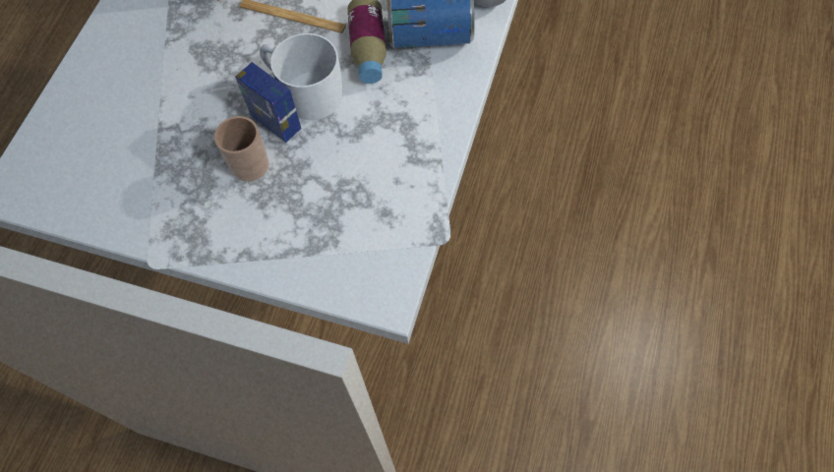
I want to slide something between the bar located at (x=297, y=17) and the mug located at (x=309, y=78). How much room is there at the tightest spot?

approx. 70 mm

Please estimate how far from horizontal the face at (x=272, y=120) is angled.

approx. 90°

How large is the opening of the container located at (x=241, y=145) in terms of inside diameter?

approx. 46 mm

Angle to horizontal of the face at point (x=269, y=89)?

approx. 0°

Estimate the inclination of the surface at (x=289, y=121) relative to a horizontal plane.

approx. 90°

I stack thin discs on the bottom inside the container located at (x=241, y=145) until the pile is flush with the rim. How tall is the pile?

approx. 60 mm

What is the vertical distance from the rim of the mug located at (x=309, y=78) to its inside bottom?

approx. 69 mm

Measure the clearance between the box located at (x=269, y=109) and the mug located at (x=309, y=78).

approx. 6 mm

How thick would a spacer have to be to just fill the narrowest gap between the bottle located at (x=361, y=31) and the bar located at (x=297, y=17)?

approx. 11 mm

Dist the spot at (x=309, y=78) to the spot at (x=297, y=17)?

approx. 107 mm

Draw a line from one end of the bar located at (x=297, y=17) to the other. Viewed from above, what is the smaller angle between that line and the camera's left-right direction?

approx. 19°

